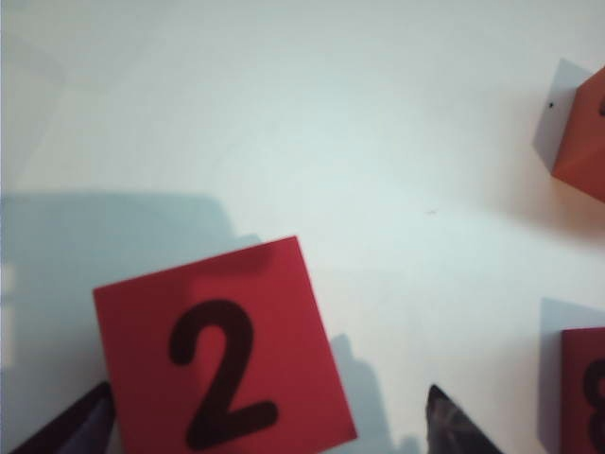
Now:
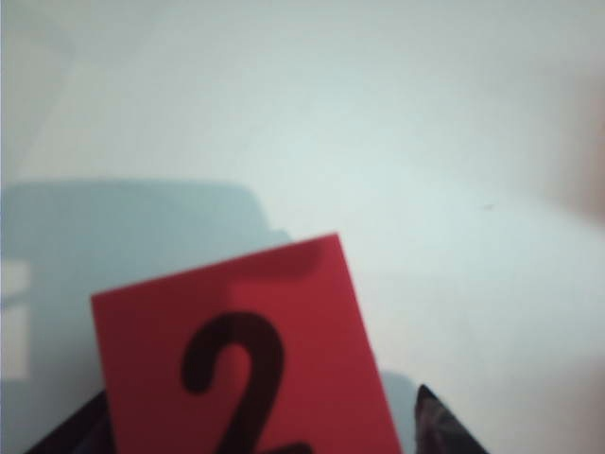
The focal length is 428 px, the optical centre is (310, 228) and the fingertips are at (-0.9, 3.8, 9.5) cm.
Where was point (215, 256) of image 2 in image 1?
[195, 256]
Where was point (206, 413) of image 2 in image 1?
[190, 380]
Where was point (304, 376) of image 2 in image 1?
[270, 350]
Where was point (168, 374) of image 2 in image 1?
[159, 350]
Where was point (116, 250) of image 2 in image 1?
[106, 253]
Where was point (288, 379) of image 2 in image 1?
[257, 352]
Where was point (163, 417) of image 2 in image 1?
[155, 384]
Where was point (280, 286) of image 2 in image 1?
[249, 279]
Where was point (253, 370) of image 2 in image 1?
[228, 345]
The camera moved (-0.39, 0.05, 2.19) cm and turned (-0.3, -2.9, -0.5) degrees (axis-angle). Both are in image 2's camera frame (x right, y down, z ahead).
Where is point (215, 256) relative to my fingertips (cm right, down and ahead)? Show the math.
Same point in image 1: (195, 256)
Lens distortion: small
Corrected for the turn = (195, 256) rotated by (0.3, 2.9, 0.5) degrees = (218, 253)
Disparity in x = 218 − 215 = 3 px, too small to triangulate
Depth ≈ 13.8 cm
Right of the camera = (x − centre x) × depth ÷ focal length = (215 − 310) × 13.8 ÷ 428 = -3.1 cm
Down from the camera = (y − centre y) × depth ÷ focal length = (256 − 228) × 13.8 ÷ 428 = 0.9 cm
From the fingertips = (right, down, depth) − fingertips = (-3.1, 0.9, 13.8) − (-0.9, 3.8, 9.5) = (-2.2, -2.9, 4.3) cm
Would the fingertips close on that exact spot? no
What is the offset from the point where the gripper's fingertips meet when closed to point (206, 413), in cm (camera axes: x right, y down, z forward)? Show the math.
Same point in image 1: (190, 380)
Lens distortion: small
Corrected for the turn = (190, 380) rotated by (0.3, 2.9, 0.5) degrees = (212, 375)
Disparity in y = 375 − 413 = -38 px
Pixels from centre = 375 − 228 = 147 px
Depth = (focal length × move down − pixels from centre × move ahead) ÷ disparity = (428 × 0.05 − 147 × 2.19) ÷ (-38) = (21.4 − 321.93) ÷ (-38) = -300.53 ÷ (-38) = 7.9 cm
Right of the camera = (x − centre x) × depth ÷ focal length = (206 − 310) × 7.9 ÷ 428 = -1.9 cm
Down from the camera = (y − centre y) × depth ÷ focal length = (413 − 228) × 7.9 ÷ 428 = 3.4 cm
From the fingertips = (right, down, depth) − fingertips = (-1.9, 3.4, 7.9) − (-0.9, 3.8, 9.5) = (-1.0, -0.4, -1.6) cm
Would the fingertips close on that exact spot? maybe
